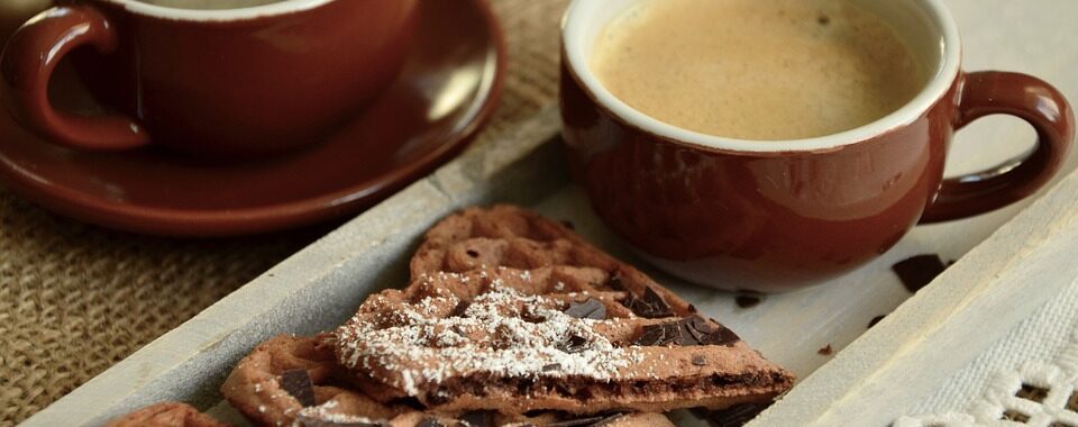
**What depth does the camera see the heart-shaped waffle at (544, 330) at in centimetres? Answer in a sentence.**
It's about 32.9 cm away.

**Give me the range from the camera to pixel (62, 127). I need it in centimetres. Tell me briefly.**
Somewhere near 37.7 cm.

**what depth is pixel (330, 55) at
I need it in centimetres. Answer in a sentence.**
The depth is 38.5 cm.

**Say the depth of pixel (231, 259). I need it in centimetres. Answer in a sentence.**
Pixel (231, 259) sits about 39.2 cm away.

